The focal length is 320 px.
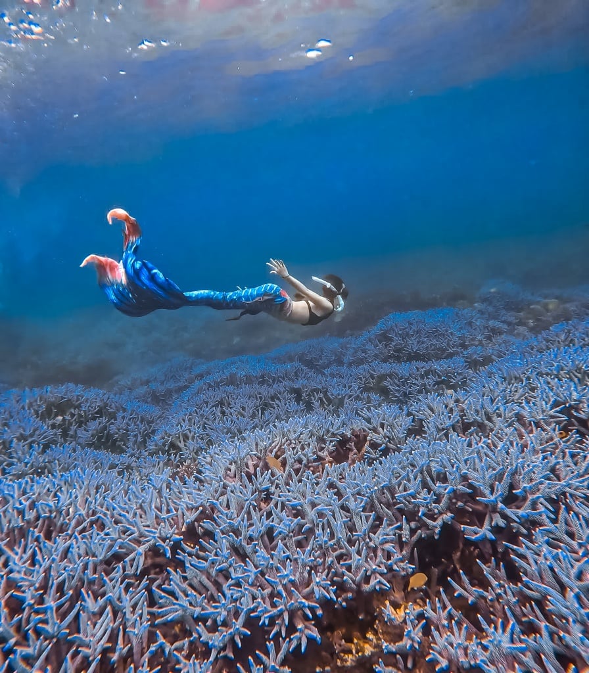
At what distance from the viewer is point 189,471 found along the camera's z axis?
3.66 metres

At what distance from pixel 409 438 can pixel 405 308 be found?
11749mm

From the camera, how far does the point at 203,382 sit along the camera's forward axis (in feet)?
22.0

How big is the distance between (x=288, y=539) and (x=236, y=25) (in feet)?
70.7

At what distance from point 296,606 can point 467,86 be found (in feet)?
139

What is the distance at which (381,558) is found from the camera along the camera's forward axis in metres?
2.04

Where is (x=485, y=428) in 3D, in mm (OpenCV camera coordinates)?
(1952, 944, 3293)

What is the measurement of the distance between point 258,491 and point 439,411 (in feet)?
7.23

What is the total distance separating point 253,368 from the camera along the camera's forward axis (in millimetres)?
7219

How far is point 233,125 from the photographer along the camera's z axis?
1233 inches

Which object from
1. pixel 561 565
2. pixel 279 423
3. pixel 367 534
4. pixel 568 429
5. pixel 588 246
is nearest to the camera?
pixel 561 565

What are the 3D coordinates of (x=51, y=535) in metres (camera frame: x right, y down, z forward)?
(-1.86, 1.52, 2.47)

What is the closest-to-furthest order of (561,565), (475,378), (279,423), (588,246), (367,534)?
(561,565)
(367,534)
(279,423)
(475,378)
(588,246)

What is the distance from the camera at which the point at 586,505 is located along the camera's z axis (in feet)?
6.59

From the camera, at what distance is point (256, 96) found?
2506 cm

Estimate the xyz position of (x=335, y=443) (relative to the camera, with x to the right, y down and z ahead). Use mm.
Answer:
(447, 1168, 3502)

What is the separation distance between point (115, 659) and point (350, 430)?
8.50 ft

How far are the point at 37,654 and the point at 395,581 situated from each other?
200cm

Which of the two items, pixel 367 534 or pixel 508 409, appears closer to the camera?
pixel 367 534

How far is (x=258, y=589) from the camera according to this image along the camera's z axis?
192 cm

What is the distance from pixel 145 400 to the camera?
288 inches

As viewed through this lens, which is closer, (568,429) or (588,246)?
(568,429)

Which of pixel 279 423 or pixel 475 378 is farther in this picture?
pixel 475 378
